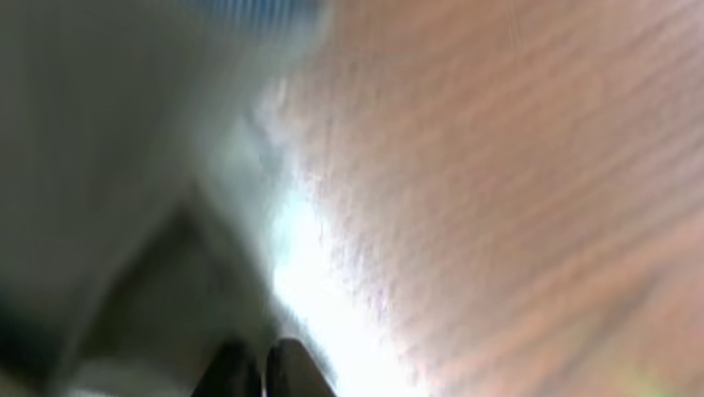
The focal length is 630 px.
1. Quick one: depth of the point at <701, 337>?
0.207 meters
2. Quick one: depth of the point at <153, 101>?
0.086 meters
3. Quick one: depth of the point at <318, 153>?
0.103 meters
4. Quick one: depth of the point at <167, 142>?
0.089 meters
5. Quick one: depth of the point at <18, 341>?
0.094 meters
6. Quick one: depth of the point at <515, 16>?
0.110 meters
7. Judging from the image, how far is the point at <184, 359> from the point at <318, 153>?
0.043 meters
